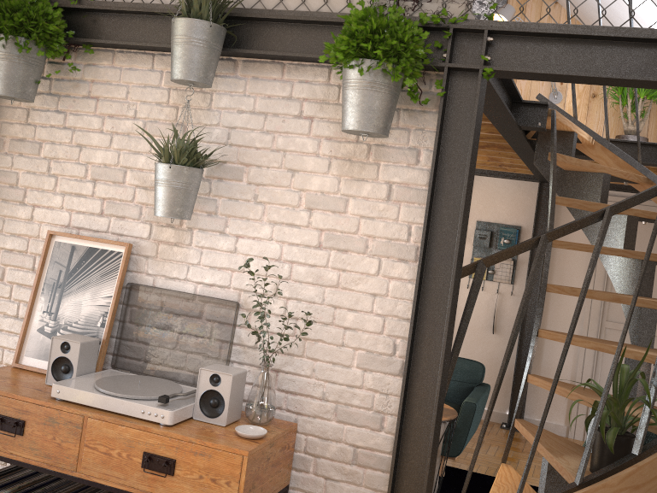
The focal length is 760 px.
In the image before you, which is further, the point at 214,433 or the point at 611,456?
the point at 611,456

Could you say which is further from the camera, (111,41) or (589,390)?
(589,390)

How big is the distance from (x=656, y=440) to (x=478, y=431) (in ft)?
13.6

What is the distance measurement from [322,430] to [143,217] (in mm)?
1145

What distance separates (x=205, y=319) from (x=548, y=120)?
2198mm

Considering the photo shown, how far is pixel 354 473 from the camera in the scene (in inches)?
113

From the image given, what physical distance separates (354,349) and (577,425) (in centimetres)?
491

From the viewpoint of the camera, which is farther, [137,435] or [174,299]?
[174,299]

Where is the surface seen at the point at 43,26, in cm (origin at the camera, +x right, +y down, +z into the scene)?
(-117, -90, 312)

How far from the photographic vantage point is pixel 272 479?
2760 millimetres

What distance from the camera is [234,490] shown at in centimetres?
254

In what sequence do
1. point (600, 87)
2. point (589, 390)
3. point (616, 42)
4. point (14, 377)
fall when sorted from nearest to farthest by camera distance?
1. point (616, 42)
2. point (14, 377)
3. point (589, 390)
4. point (600, 87)

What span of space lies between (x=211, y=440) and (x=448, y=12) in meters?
1.73

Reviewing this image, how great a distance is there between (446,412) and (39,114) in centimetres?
304

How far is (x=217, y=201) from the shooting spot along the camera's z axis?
10.1ft

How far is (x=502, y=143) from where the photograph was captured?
4.83 meters

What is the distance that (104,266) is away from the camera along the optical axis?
3199 mm

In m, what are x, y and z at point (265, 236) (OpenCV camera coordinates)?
(-0.25, -0.04, 3.01)

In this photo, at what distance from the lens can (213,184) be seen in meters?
3.09

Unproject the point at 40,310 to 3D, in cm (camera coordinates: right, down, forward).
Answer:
(-121, 27, 326)

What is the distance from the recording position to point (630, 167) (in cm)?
462

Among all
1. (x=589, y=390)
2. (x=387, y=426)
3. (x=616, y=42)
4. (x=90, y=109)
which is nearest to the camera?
(x=616, y=42)

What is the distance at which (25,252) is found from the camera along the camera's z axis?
3.40 metres
